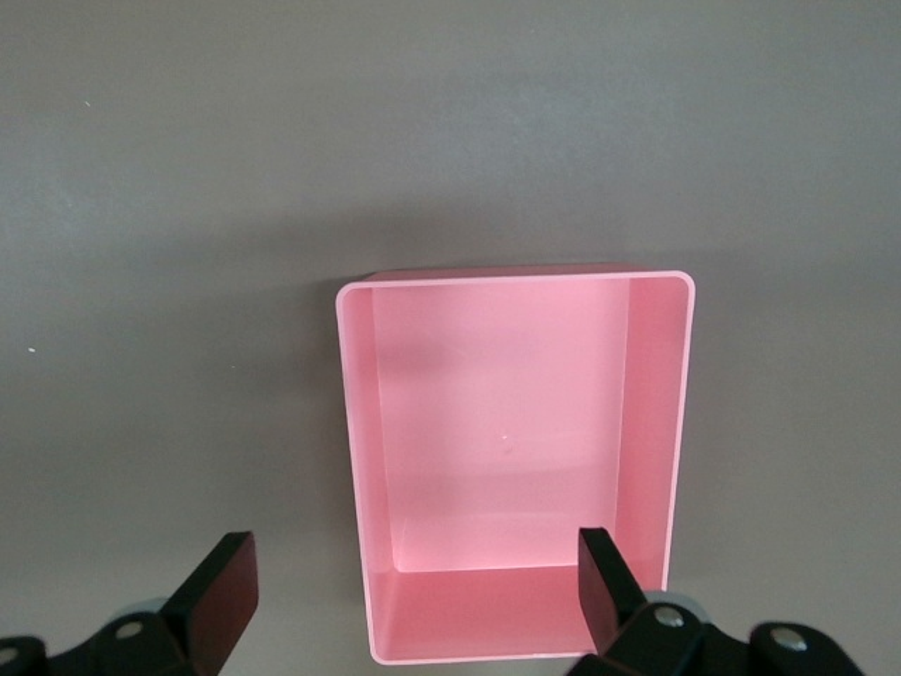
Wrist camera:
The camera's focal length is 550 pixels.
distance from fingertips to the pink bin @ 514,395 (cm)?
33.0
